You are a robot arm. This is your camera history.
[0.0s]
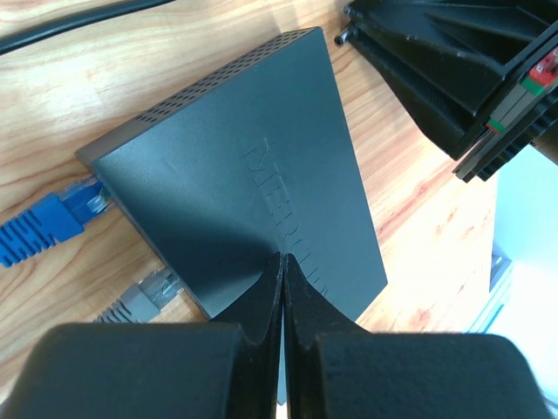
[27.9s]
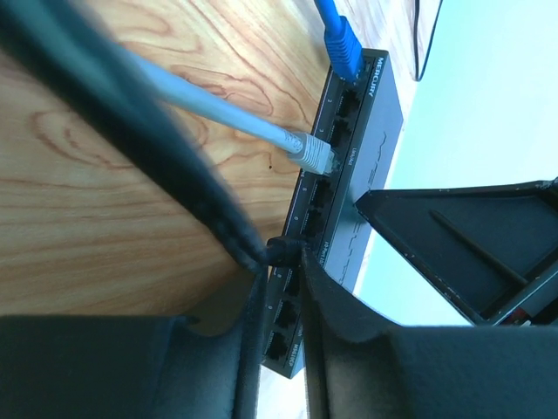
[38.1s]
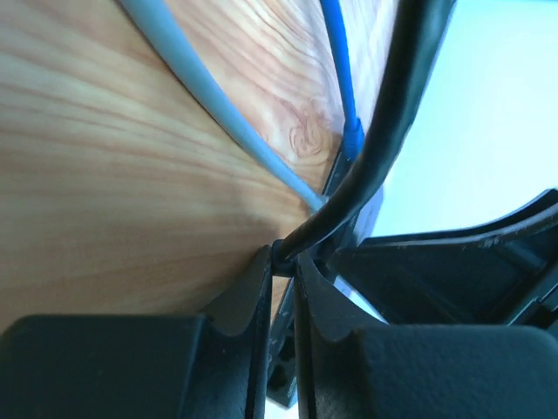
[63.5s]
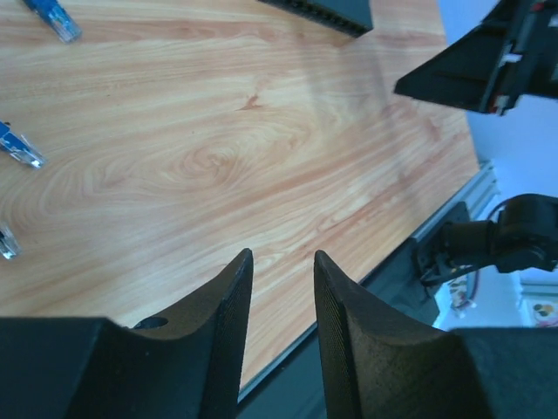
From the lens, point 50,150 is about 18.9 centimetres away.
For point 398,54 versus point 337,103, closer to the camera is point 337,103.
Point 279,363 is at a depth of 28.2 centimetres.
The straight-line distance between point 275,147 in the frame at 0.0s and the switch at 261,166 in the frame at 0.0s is 0.9 centimetres.
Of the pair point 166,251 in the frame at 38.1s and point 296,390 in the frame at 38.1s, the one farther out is point 296,390 in the frame at 38.1s.
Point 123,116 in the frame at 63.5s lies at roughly 21.8 centimetres from the camera.
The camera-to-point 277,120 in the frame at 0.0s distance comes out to 13.0 centimetres.
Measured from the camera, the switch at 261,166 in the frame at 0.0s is 13.0 centimetres away.
